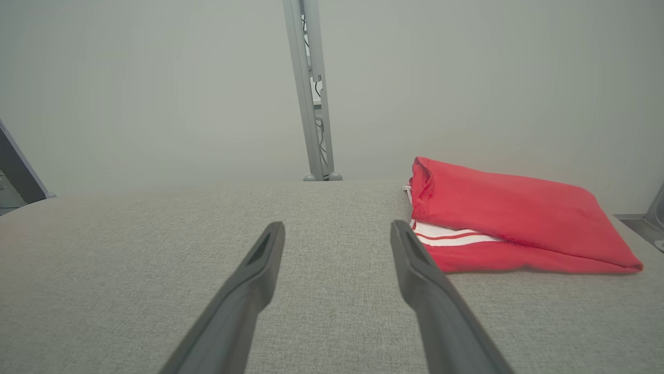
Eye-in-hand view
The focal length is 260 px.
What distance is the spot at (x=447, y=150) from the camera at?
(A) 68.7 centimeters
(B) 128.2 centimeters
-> A
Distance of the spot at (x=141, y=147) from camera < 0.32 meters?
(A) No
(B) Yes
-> A
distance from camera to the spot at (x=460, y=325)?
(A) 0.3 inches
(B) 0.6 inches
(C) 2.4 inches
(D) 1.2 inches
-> C
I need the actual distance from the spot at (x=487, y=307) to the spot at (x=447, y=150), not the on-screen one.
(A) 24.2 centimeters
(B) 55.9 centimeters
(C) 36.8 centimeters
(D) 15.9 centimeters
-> B
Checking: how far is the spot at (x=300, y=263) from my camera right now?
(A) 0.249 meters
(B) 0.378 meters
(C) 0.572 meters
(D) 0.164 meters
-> A
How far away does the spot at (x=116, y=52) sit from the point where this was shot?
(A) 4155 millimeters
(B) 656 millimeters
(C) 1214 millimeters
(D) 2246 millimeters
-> B
